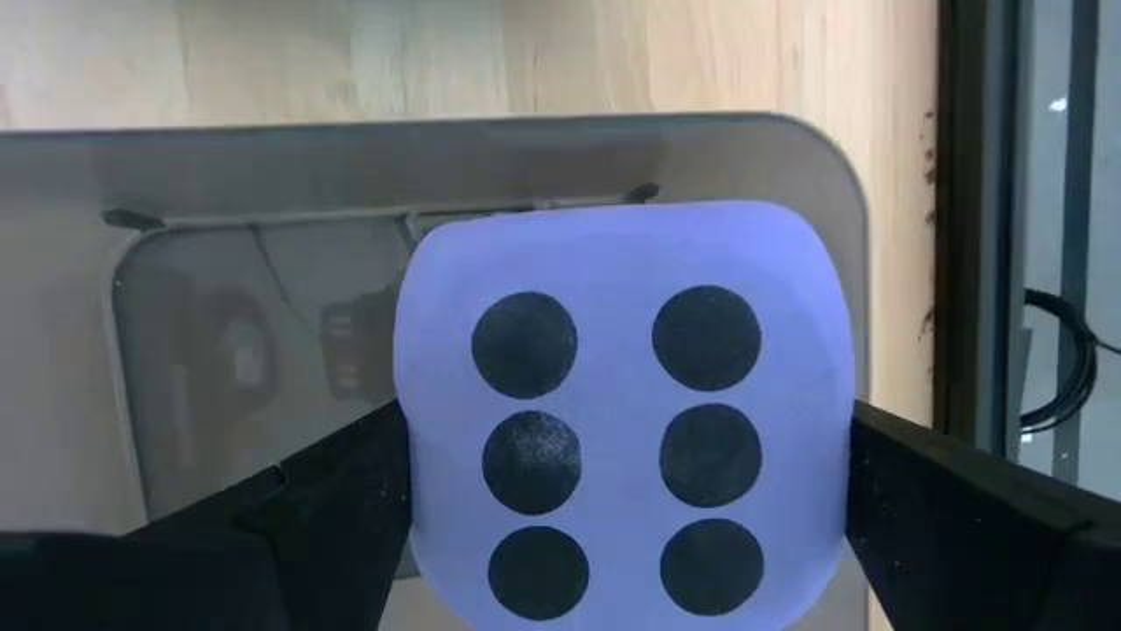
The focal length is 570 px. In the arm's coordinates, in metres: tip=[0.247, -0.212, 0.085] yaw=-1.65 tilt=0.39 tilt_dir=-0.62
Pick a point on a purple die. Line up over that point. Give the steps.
Purple die: at (624, 367)
Where the gripper would land: (617, 415)
Offset right in the image ≈ -0.006 m
Offset up in the image ≈ 0.012 m
Image right, in the arm's axes = (cos(yaw), sin(yaw)) = (cos(-1.65), sin(-1.65)) = (-0.079, -0.997)
Image up, in the arm's axes = (-sin(yaw), cos(yaw)) = (0.997, -0.079)
Move = offset right × image right + offset up × image up = -0.006 × (-0.079, -0.997) + 0.012 × (0.997, -0.079) = (0.012, 0.005) m
Target = tip + move = (0.247, -0.212) + (0.012, 0.005) = (0.259, -0.207) m
Length of the move = √(0.012² + 0.005²) = 0.013 m
Lined up to begin with (within 0.02 m)? 0.013 < 0.02, so yes
